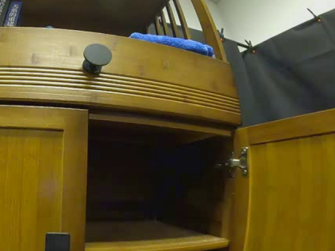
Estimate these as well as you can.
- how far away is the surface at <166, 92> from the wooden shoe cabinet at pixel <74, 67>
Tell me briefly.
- Looks like 15.2 cm.
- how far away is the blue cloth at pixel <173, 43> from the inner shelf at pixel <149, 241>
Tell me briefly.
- Looks like 42.7 cm.
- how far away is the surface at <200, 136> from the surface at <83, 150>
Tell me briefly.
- Looks like 25.3 cm.
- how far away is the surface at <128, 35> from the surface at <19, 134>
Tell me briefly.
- Looks like 73.3 cm.
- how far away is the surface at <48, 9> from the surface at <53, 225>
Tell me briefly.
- Looks like 81.1 cm.
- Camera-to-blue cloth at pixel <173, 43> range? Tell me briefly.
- It's roughly 49.8 cm from the lens.
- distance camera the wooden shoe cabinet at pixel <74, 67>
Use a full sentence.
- The camera is 35.1 cm from the wooden shoe cabinet at pixel <74, 67>.
